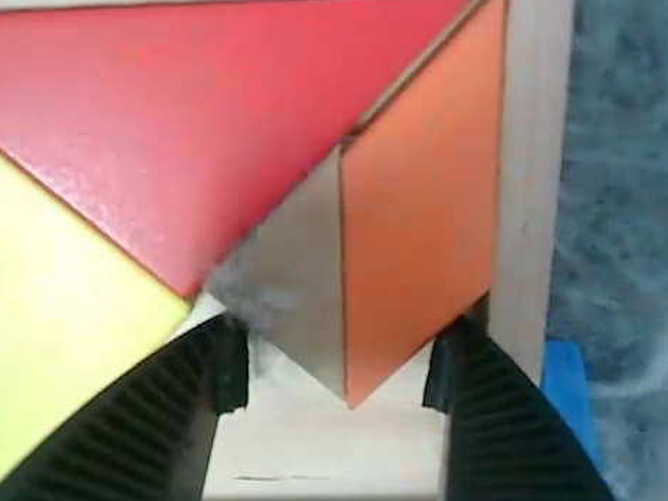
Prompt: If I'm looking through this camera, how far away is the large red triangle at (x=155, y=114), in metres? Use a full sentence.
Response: The camera sees the large red triangle at (x=155, y=114) at a depth of 0.11 metres.

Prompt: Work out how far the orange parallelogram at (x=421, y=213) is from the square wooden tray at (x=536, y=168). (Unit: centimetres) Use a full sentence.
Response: Between the orange parallelogram at (x=421, y=213) and the square wooden tray at (x=536, y=168), the distance is 2 centimetres.

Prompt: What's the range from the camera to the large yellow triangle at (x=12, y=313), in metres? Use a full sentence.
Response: From the lens, the large yellow triangle at (x=12, y=313) is about 0.13 metres away.

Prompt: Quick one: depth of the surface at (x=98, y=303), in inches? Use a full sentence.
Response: The depth of the surface at (x=98, y=303) is 5 inches.

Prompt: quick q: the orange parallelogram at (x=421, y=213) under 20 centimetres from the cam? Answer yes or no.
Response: Yes.

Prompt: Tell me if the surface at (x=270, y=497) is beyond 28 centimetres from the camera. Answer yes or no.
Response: No.

